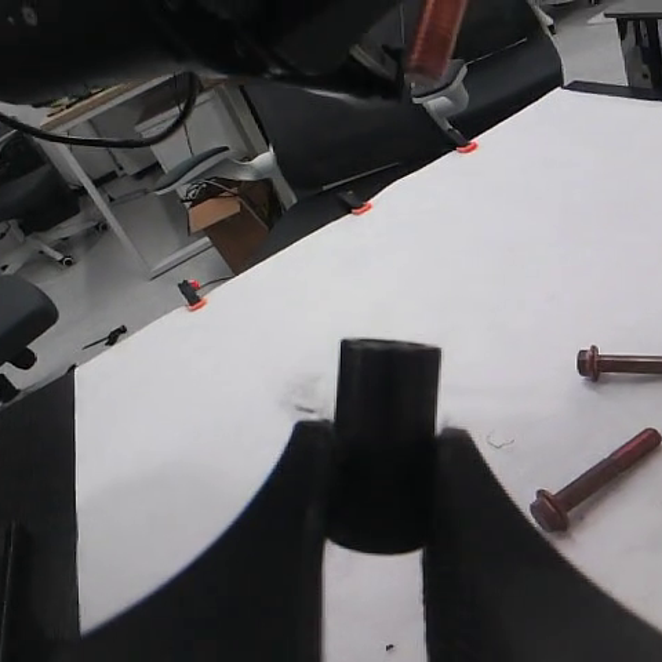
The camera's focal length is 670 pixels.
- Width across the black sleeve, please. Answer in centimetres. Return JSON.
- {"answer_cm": 1.6}
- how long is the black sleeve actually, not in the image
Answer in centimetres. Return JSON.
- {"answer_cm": 3.4}
